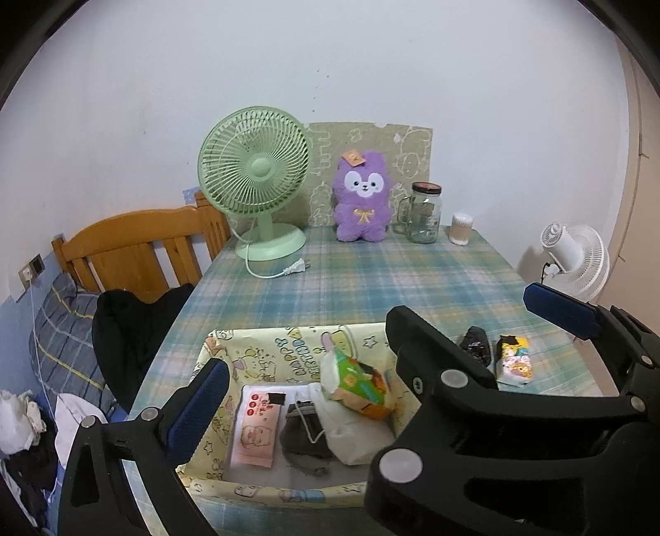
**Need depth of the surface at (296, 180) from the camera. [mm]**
Roughly 457 mm.

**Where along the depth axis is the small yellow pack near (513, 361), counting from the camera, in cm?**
26.8 cm.

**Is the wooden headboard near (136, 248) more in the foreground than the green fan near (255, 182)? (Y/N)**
N

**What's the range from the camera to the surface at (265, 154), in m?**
Looks like 0.382 m.

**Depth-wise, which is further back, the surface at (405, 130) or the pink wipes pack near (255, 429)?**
The surface at (405, 130) is the farther one.

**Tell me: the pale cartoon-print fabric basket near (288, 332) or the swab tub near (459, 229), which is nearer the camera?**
The nearer one is the pale cartoon-print fabric basket.

